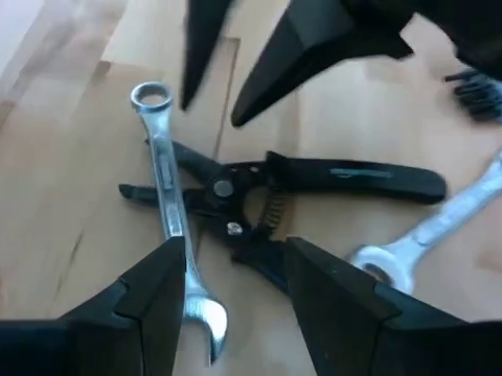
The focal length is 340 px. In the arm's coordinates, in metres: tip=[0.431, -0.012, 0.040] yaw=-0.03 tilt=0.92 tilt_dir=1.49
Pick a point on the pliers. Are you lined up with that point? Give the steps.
Pliers: at (290, 175)
Spot straight below the gripper: (222, 291)
Error right in the picture ~ 0.035 m
Error up in the picture ~ 0.056 m
Picture right, in the arm's axes = (cos(yaw), sin(yaw)) = (cos(-0.03), sin(-0.03)) = (1.000, -0.030)
Picture up, in the arm's axes = (-sin(yaw), cos(yaw)) = (0.030, 1.000)
Move = error right * picture right + error up * picture up = 0.035 * (1.000, -0.030) + 0.056 * (0.030, 1.000) = (0.037, 0.055) m
New position = tip + move = (0.431, -0.012) + (0.037, 0.055) = (0.468, 0.043) m
Distance to move = sqrt(0.037**2 + 0.055**2) = 0.066 m
Lined up (within 0.02 m)? 0.066 >= 0.02, so no
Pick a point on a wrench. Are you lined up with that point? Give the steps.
Wrench: at (389, 260)
Spot straight below the gripper: (222, 291)
Error right in the picture ~ 0.078 m
Error up in the picture ~ 0.014 m
Picture right, in the arm's axes = (cos(yaw), sin(yaw)) = (cos(-0.03), sin(-0.03)) = (1.000, -0.030)
Picture up, in the arm's axes = (-sin(yaw), cos(yaw)) = (0.030, 1.000)
Move = error right * picture right + error up * picture up = 0.078 * (1.000, -0.030) + 0.014 * (0.030, 1.000) = (0.078, 0.012) m
New position = tip + move = (0.431, -0.012) + (0.078, 0.012) = (0.509, 0.000) m
Distance to move = sqrt(0.078**2 + 0.012**2) = 0.079 m
Lined up (within 0.02 m)? 0.079 >= 0.02, so no
